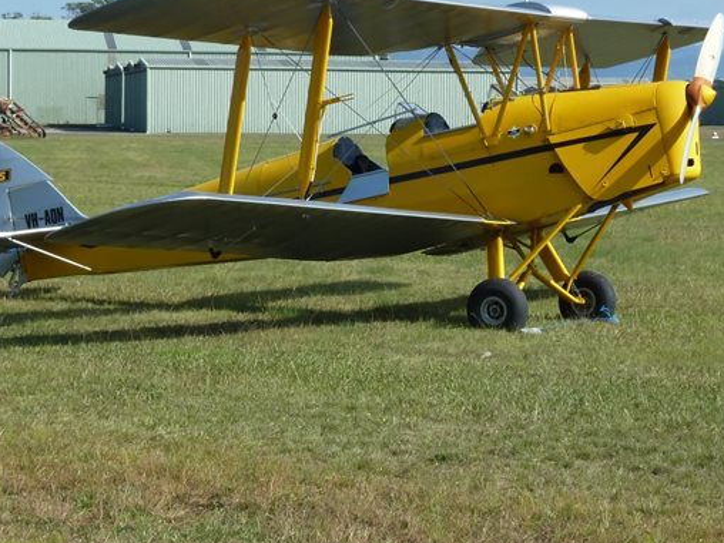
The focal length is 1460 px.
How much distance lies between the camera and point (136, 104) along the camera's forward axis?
231 feet

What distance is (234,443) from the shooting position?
23.6 ft

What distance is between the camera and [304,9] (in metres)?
11.2

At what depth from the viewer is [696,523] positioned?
5757 millimetres

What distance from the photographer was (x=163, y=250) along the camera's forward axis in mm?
11110

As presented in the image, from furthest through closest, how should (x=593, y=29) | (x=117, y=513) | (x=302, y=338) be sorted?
(x=593, y=29)
(x=302, y=338)
(x=117, y=513)

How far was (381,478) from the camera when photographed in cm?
653

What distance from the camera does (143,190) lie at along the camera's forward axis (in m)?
26.5

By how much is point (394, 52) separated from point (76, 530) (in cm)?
789

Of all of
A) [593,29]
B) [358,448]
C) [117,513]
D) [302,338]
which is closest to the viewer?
[117,513]

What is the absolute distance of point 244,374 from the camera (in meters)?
9.03

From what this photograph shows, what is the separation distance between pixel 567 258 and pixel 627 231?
3.15 meters

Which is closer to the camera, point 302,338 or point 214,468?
point 214,468

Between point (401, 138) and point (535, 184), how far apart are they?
128cm

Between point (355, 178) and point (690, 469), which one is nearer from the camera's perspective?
point (690, 469)

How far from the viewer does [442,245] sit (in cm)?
1207

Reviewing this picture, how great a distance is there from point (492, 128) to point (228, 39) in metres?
2.36

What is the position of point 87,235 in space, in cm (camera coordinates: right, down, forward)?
(-193, -25, 1021)

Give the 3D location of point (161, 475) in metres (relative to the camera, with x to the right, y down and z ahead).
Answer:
(-0.89, 0.90, 6.43)

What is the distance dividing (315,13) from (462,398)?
4171 mm

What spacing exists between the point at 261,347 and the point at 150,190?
16.9 m

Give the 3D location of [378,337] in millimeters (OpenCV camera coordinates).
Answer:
(121, 484, 10737)

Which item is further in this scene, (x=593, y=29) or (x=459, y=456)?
(x=593, y=29)
